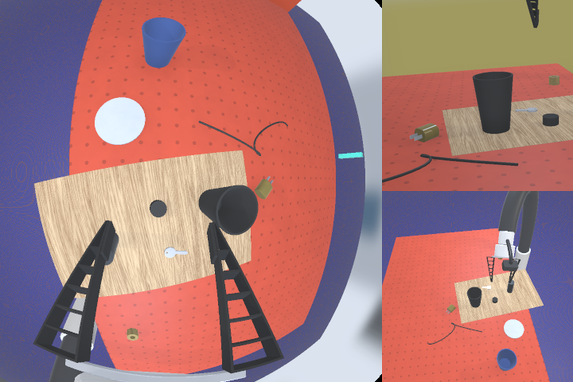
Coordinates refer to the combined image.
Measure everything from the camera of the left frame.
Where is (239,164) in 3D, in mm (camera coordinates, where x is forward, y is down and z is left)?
(351, -55, -103)

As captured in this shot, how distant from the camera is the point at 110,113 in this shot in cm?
26.6

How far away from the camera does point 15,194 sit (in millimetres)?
864

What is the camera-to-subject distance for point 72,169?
255mm

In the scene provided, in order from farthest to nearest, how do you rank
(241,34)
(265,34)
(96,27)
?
1. (265,34)
2. (241,34)
3. (96,27)

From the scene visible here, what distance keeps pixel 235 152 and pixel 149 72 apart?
0.24 m

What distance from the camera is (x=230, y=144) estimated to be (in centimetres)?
34.2

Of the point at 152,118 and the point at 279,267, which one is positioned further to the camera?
the point at 279,267

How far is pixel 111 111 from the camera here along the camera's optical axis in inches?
10.47

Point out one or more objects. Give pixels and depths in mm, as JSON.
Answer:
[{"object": "charger", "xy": [263, 188], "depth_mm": 345}, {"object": "cap", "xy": [158, 209], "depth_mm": 290}, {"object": "key", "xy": [172, 252], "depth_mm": 315}, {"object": "gear", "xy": [132, 334], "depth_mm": 281}, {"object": "cup", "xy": [231, 207], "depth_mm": 308}, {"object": "coaster", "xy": [119, 121], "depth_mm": 272}]

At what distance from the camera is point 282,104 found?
388mm

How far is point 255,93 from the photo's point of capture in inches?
14.17

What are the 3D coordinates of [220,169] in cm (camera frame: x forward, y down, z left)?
(33.8, -4.1, -5.9)

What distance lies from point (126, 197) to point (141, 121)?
0.14 meters

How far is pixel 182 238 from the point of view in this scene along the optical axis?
1.058ft

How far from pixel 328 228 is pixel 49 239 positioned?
0.81m

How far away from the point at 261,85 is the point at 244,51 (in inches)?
4.33

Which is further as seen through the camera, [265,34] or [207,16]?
[265,34]
